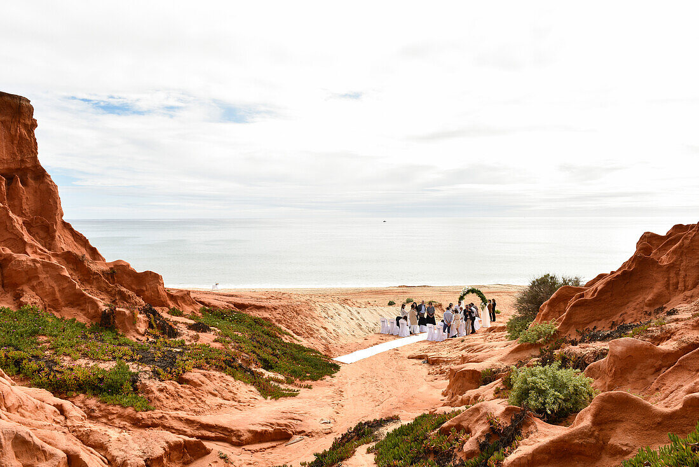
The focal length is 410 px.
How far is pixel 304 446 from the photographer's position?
10.3 m

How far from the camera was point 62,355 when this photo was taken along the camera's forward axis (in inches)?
432

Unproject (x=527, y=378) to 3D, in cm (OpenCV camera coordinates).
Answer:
(328, 267, 757)

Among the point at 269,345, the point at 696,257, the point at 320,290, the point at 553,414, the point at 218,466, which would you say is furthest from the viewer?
the point at 320,290

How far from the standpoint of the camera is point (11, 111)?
52.0 ft

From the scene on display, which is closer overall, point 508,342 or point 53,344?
point 53,344

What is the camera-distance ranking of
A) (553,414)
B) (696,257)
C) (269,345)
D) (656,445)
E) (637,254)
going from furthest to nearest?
(269,345)
(637,254)
(696,257)
(553,414)
(656,445)

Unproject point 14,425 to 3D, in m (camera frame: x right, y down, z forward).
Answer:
(-4.75, 2.72, 5.81)

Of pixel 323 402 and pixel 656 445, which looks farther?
pixel 323 402

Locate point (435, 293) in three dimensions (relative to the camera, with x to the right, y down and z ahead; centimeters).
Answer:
(836, 583, 3981)

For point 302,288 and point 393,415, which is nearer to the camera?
point 393,415

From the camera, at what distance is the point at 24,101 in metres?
16.3

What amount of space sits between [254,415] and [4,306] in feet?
28.3

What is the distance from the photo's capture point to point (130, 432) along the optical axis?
9078 millimetres

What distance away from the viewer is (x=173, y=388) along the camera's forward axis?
1123 centimetres

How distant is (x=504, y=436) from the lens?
633 cm

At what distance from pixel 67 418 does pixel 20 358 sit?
336 cm

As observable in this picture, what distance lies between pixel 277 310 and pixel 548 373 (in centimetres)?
1854

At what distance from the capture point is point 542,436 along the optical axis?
6.14m

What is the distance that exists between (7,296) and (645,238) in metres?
22.0

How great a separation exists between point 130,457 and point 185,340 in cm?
745

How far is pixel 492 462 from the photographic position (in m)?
5.78

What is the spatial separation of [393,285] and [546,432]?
47.0 meters
